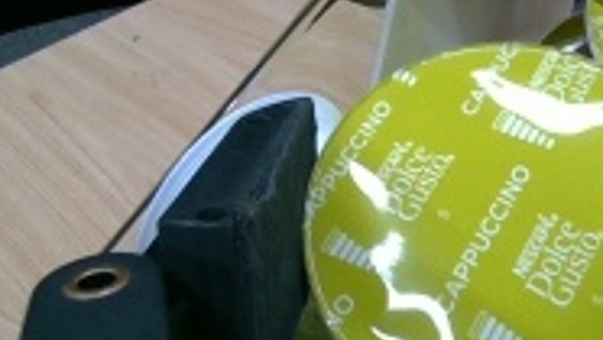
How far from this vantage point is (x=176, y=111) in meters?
0.460

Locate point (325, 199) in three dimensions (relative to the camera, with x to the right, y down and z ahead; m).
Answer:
(0.003, 0.004, 0.089)

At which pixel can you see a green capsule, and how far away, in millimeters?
(510, 234), 80 millimeters

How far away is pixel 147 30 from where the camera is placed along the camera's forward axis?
20.44 inches

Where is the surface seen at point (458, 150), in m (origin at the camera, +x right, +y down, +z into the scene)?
(0.019, -0.002, 0.085)

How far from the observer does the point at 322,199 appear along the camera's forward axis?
0.090m

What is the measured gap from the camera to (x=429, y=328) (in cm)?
7.9

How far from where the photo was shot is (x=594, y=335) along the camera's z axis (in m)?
0.074

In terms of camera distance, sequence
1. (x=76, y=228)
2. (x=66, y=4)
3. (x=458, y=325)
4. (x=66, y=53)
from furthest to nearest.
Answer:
(x=66, y=4) > (x=66, y=53) > (x=76, y=228) > (x=458, y=325)

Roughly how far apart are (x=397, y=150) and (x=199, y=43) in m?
0.436

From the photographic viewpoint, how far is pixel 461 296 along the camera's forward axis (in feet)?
0.261

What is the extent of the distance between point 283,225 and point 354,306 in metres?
0.013

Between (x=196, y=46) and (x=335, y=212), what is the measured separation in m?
0.434

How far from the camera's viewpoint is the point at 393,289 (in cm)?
8.2

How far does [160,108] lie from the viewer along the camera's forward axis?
0.464 m

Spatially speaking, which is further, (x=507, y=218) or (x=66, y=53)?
(x=66, y=53)

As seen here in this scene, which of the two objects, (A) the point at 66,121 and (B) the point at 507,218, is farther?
(A) the point at 66,121

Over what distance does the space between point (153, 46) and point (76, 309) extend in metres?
0.456
